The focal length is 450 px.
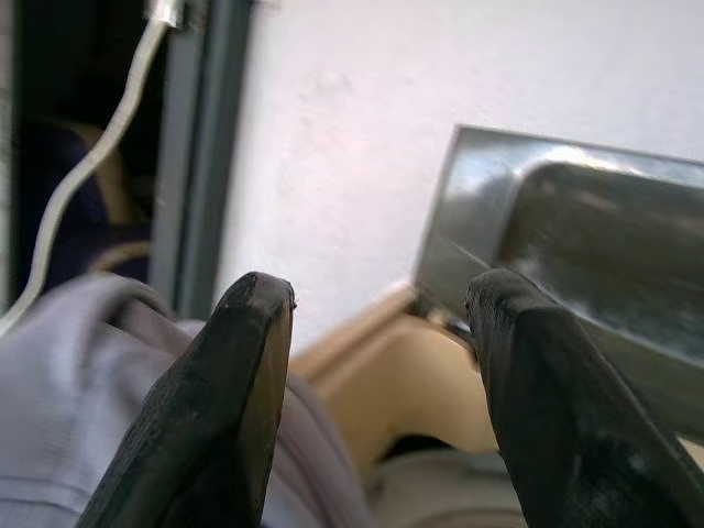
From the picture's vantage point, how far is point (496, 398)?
3.33 inches

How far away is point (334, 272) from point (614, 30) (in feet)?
1.299

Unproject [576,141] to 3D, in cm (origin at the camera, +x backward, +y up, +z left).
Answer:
(-43.8, 11.5, -22.2)

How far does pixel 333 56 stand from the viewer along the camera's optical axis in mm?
554

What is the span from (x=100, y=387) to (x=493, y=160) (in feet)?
1.092

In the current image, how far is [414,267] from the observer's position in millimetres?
542

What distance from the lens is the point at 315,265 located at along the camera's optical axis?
60.8 centimetres

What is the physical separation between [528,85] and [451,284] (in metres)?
0.230

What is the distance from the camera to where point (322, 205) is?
1.940 ft

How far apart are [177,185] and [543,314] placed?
2.017 ft

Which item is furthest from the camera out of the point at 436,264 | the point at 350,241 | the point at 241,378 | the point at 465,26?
the point at 350,241

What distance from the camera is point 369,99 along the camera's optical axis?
54.2cm

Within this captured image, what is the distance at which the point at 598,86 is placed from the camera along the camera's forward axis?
1.387 feet

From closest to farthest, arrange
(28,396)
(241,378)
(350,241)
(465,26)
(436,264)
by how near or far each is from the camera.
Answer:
(241,378)
(28,396)
(436,264)
(465,26)
(350,241)

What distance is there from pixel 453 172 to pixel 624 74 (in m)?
0.193

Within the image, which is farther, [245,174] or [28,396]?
[245,174]

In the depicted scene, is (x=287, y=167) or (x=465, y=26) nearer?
(x=465, y=26)

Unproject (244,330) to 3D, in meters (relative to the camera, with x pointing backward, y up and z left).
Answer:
(-0.071, -0.012, 0.017)

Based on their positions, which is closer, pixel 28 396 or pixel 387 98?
pixel 28 396

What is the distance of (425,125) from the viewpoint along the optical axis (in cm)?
51.5

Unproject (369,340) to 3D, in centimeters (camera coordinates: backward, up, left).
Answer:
(-32.7, -6.1, -1.2)

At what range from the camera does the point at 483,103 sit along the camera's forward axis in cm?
47.9
